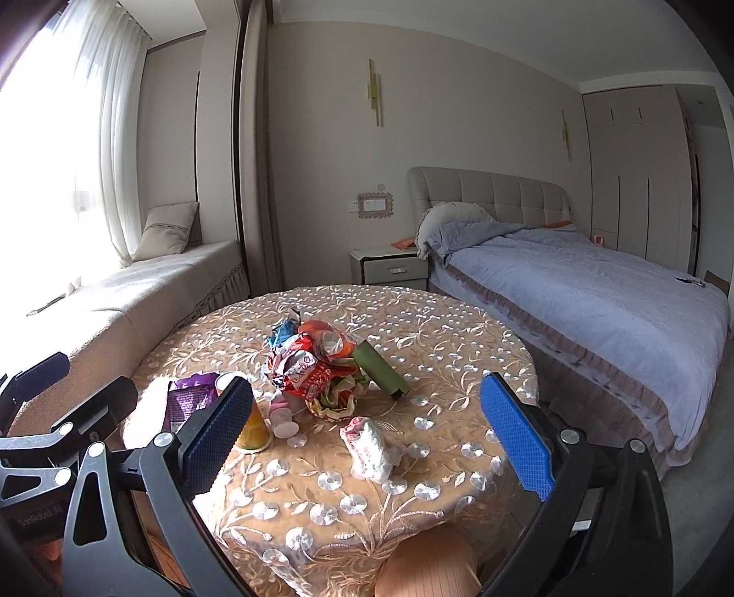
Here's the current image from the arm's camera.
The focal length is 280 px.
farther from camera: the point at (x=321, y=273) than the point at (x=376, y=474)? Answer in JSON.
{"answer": true}
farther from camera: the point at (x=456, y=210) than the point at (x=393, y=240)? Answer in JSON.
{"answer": false}
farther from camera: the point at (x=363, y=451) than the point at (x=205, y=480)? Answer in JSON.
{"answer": true}
